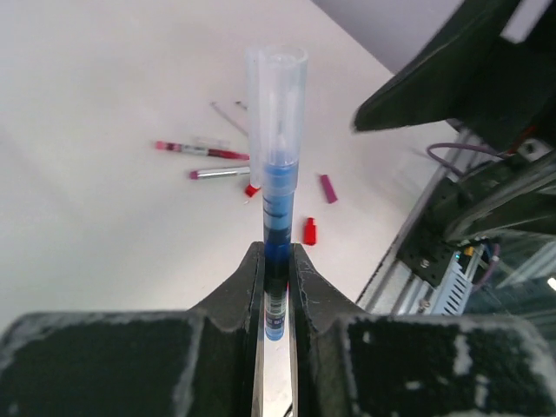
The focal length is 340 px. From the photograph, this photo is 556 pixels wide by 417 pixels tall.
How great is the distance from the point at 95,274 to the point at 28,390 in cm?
32.4

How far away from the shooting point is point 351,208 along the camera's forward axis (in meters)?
0.466

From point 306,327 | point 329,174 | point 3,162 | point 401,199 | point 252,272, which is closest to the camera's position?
point 306,327

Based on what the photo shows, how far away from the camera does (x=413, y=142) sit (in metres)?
0.586

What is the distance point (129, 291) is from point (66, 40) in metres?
0.329

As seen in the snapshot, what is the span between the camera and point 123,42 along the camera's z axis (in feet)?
1.474

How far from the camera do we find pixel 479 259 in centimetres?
51.1

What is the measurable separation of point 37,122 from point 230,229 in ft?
0.774

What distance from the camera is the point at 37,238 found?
0.309 metres

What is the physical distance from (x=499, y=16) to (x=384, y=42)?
583mm

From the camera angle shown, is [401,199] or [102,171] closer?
[102,171]

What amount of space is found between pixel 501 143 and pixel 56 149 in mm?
396

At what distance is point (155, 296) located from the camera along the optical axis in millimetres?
325

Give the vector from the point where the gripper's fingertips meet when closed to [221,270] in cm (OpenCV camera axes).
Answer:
(-6.0, 4.7, 21.1)

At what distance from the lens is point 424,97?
18.0 cm

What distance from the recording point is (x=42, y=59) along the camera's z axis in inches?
15.46

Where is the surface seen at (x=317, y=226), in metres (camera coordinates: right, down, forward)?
(0.047, 0.022, 0.433)

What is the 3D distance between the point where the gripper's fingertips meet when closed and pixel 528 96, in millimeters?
151

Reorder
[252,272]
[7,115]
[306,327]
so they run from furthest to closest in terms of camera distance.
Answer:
[7,115], [252,272], [306,327]

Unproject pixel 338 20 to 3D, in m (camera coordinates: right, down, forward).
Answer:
(0.121, -0.394, 0.701)

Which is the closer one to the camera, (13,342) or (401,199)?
(13,342)

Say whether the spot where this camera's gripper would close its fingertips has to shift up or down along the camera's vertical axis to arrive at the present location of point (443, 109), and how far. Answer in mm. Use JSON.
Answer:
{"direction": "up", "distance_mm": 76}

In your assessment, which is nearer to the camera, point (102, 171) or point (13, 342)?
point (13, 342)

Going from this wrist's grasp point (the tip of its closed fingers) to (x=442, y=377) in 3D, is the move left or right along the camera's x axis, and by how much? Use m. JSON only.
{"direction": "right", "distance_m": 0.017}

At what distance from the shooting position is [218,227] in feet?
1.251

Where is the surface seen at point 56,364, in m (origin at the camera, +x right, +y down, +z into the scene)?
(-0.021, 0.015, 0.032)

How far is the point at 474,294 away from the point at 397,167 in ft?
0.717
